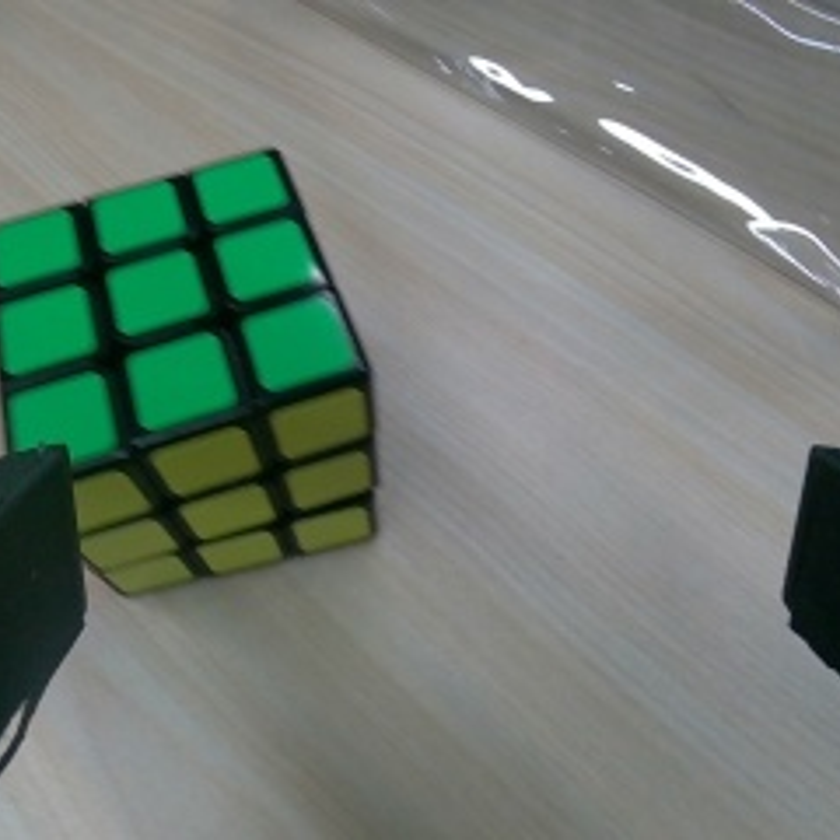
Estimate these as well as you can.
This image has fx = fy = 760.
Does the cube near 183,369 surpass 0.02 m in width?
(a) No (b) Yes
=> (b) Yes
